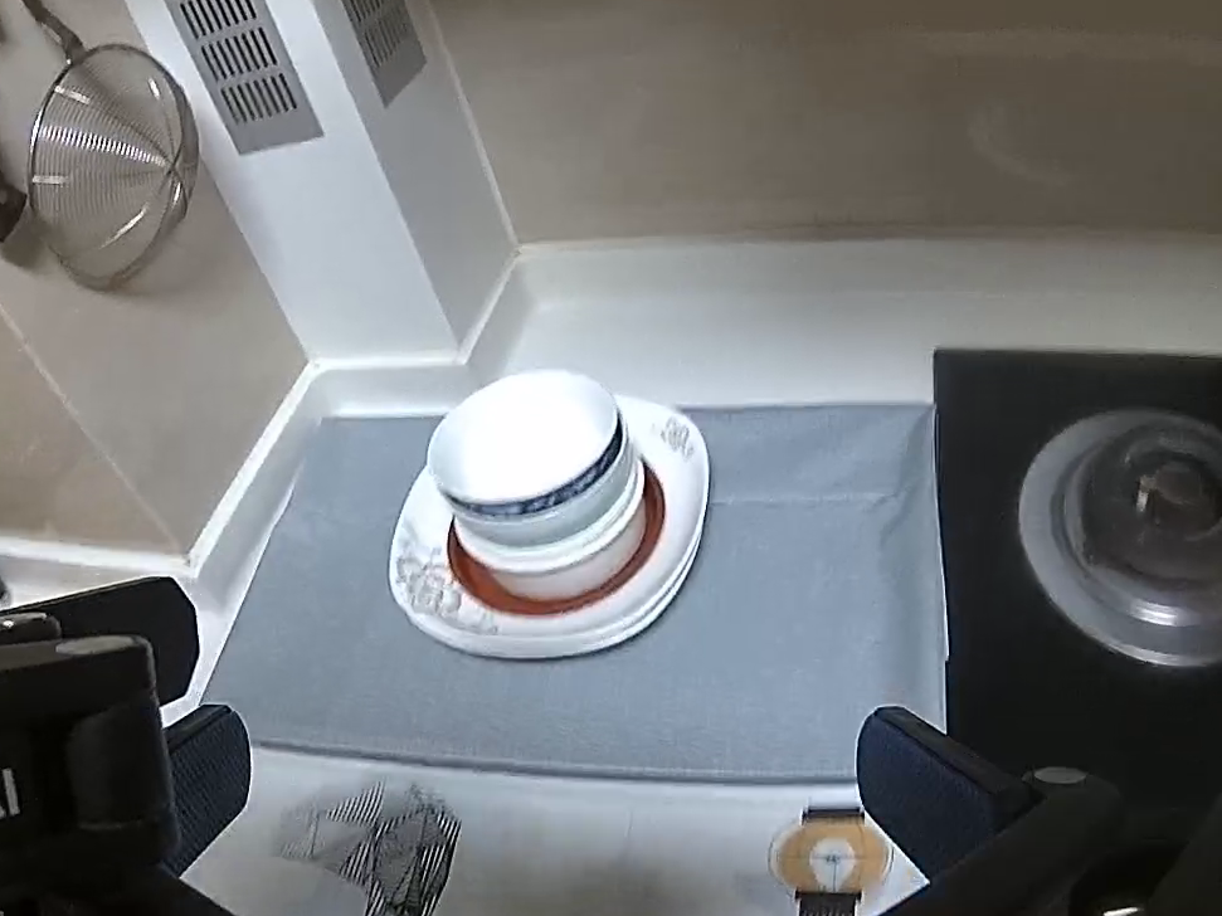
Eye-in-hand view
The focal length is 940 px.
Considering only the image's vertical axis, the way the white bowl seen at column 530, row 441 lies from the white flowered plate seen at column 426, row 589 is up.
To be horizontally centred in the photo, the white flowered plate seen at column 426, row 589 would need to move right.
